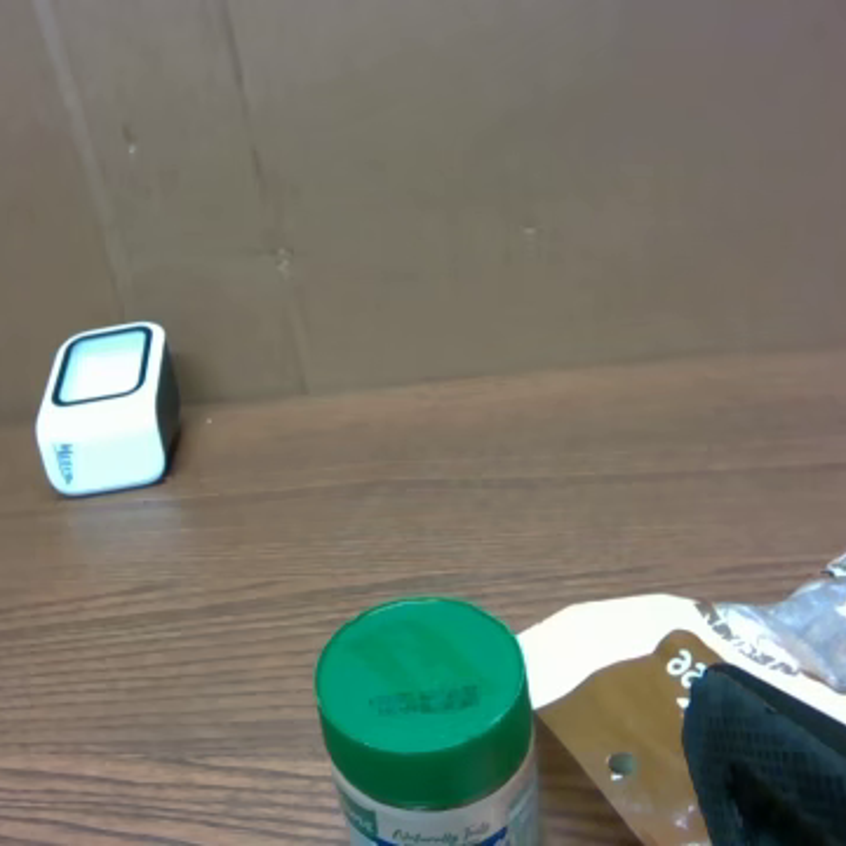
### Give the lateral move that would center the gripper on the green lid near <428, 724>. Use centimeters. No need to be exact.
right: 3 cm

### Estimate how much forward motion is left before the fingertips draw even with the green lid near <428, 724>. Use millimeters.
about 87 mm

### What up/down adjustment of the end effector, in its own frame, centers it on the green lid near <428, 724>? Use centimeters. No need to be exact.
down: 10 cm

